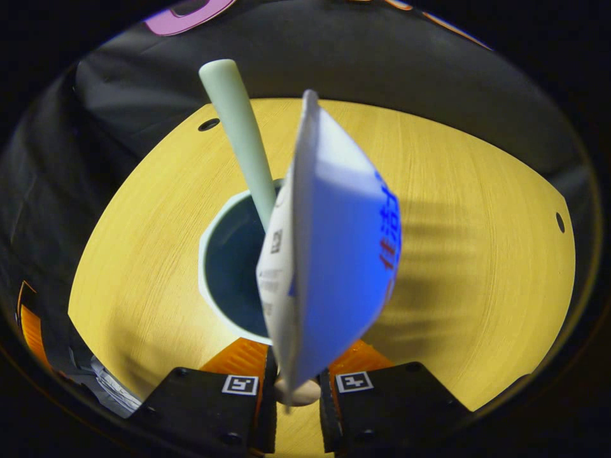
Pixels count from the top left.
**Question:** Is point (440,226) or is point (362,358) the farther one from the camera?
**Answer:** point (440,226)

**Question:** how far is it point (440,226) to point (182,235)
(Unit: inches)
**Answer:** roughly 12.3 in

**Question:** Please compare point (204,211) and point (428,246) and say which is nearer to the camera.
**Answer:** point (428,246)

